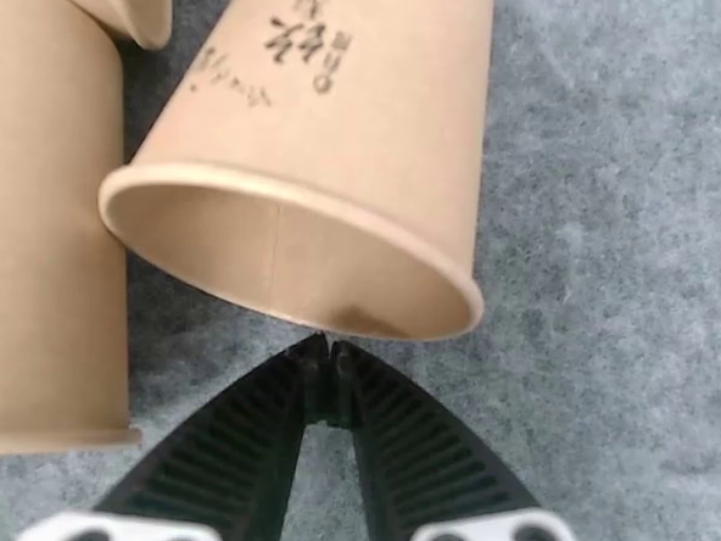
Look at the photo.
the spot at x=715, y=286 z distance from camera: 6.1 in
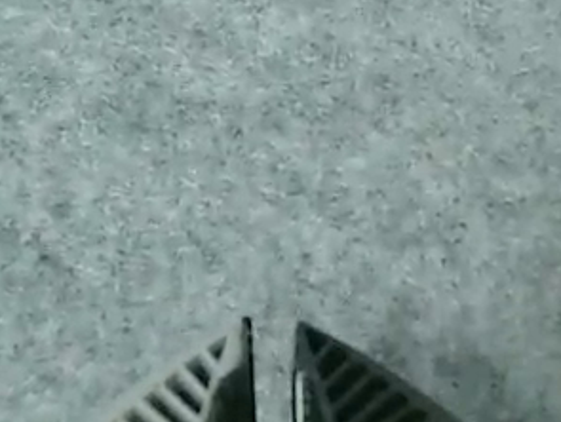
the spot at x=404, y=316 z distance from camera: 6.9 in
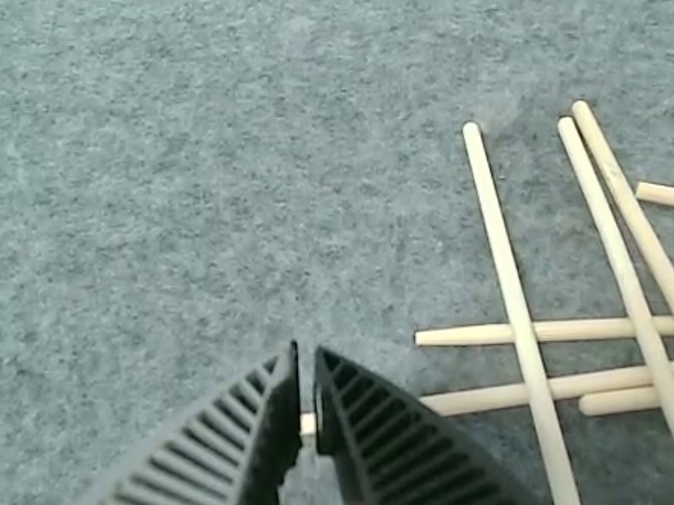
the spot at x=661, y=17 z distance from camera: 9.4 in
